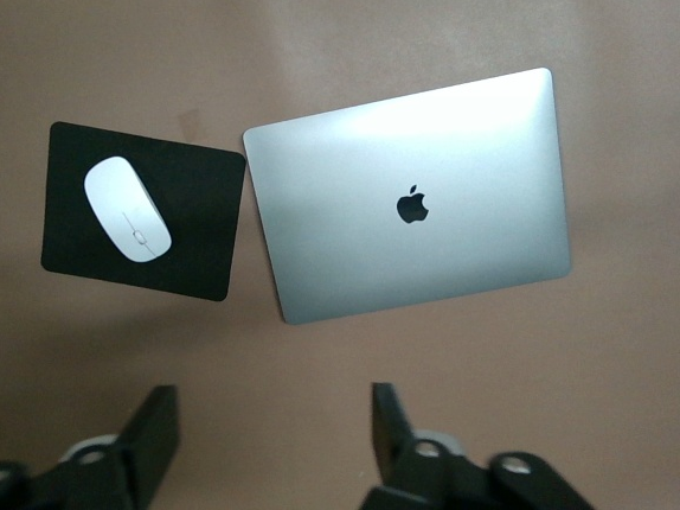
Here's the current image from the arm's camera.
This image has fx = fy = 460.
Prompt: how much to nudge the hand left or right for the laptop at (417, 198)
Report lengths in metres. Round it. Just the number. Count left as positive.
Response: -0.12

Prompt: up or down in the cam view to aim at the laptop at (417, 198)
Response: up

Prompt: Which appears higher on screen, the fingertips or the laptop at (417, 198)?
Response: the laptop at (417, 198)

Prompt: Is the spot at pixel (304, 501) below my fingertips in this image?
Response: yes

